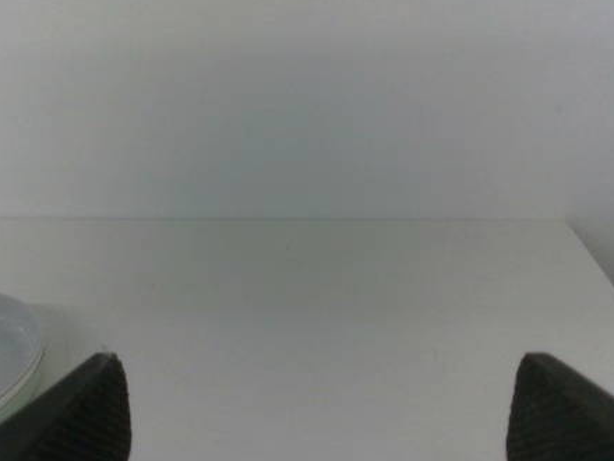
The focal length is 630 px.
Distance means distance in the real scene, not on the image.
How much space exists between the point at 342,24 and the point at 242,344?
30.5cm

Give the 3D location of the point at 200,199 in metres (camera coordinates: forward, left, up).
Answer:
(0.658, 0.112, 0.033)

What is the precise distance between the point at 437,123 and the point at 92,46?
336 millimetres

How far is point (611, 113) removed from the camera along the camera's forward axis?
0.59 metres

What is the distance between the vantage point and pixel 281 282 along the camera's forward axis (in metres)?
0.53

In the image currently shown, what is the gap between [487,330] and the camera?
47.2 cm

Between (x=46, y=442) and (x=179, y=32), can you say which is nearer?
(x=46, y=442)

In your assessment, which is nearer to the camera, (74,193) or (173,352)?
(173,352)

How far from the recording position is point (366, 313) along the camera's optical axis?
1.604ft

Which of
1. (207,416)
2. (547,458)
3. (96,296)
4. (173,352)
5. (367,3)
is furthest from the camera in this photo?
(367,3)

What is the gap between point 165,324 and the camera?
0.47 m

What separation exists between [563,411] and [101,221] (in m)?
0.61

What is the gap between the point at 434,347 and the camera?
45.2cm

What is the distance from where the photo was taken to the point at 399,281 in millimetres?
535

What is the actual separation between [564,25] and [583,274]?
0.22 meters

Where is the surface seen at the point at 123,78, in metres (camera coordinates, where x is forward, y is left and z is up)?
(0.606, 0.177, 0.146)

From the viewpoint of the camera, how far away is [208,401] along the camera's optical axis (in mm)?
394

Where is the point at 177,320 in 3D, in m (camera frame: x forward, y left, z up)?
(0.476, 0.098, -0.068)

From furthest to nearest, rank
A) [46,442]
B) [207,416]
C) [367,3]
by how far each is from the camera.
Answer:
[367,3] → [207,416] → [46,442]

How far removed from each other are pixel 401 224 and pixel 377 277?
112 mm

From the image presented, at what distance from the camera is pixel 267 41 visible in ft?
1.91

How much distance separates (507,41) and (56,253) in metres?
0.46

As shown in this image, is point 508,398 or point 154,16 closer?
point 508,398
